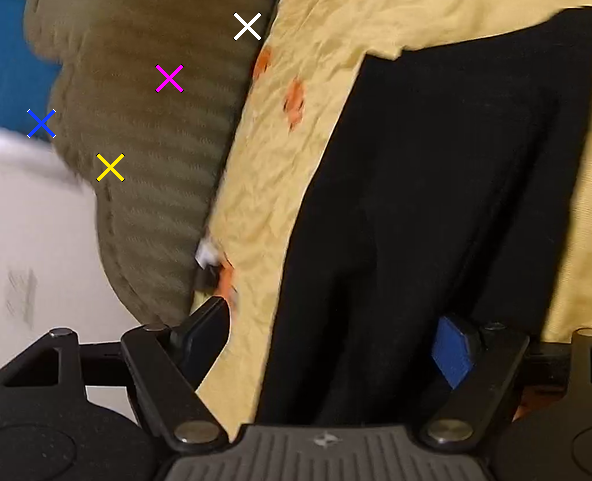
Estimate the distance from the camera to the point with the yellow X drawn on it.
109.6 cm
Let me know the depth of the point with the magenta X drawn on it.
110.4 cm
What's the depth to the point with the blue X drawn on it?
110.3 cm
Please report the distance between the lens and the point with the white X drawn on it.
114.9 cm
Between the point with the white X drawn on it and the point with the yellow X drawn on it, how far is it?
56.4 cm
